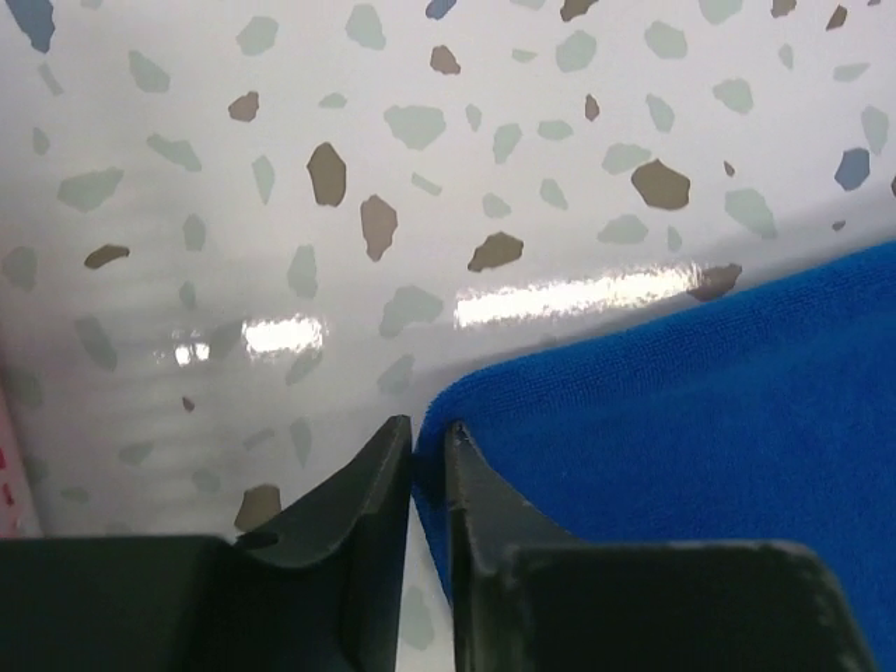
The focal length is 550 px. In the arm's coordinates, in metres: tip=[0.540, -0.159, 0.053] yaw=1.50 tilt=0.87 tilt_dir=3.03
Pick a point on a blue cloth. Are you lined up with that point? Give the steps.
Blue cloth: at (735, 416)
Going straight down, the gripper lands at: (426, 421)
Gap right in the image ≈ 0.104 m
Gap up in the image ≈ -0.001 m
Image right, in the arm's axes = (cos(yaw), sin(yaw)) = (cos(1.50), sin(1.50)) = (0.071, 0.997)
Image up, in the arm's axes = (-sin(yaw), cos(yaw)) = (-0.997, 0.071)
Move = gap right · image right + gap up · image up = 0.104 · (0.071, 0.997) + (-0.001) · (-0.997, 0.071) = (0.008, 0.104) m
New position = tip + move = (0.540, -0.159) + (0.008, 0.104) = (0.548, -0.055) m
Distance to move = √(0.008² + 0.104²) = 0.104 m
Lined up (within 0.02 m)? 0.104 ≥ 0.02, so no
